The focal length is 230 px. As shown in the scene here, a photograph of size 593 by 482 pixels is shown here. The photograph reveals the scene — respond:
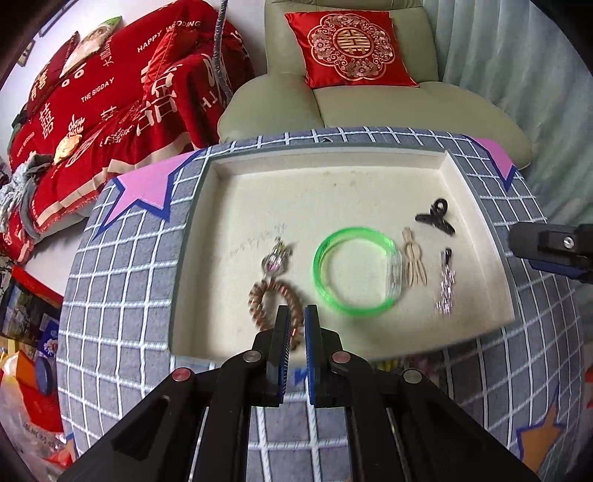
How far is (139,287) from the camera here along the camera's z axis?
20.2 centimetres

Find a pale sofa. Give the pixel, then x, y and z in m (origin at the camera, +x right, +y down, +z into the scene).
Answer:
(371, 108), at (0.199, -0.402, 0.516)

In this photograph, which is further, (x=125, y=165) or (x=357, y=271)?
(x=125, y=165)

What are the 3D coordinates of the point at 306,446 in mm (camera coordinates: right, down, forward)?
(6, 147, 129)

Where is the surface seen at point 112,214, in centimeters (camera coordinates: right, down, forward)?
(-28.6, -6.0, 26.1)

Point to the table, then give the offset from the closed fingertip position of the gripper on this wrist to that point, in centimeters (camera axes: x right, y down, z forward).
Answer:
[122, 297], offset (-19.7, 1.4, 6.7)

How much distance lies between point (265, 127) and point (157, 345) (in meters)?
0.440

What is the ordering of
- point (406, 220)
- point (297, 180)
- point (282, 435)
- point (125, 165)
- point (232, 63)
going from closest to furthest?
point (282, 435), point (406, 220), point (297, 180), point (125, 165), point (232, 63)

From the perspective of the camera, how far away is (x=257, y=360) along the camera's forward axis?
7.6 cm

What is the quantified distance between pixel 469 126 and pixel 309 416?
0.767m

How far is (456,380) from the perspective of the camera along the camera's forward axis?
0.138 meters

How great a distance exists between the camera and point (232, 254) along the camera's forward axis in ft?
0.678

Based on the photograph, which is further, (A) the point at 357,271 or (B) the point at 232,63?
(B) the point at 232,63

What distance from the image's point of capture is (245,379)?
66 millimetres

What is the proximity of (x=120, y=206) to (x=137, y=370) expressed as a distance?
0.806ft

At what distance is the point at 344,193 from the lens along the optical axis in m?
0.231

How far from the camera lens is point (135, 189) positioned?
0.922 feet

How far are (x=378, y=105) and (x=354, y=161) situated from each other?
1.485 feet

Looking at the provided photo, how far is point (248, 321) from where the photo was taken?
0.177m
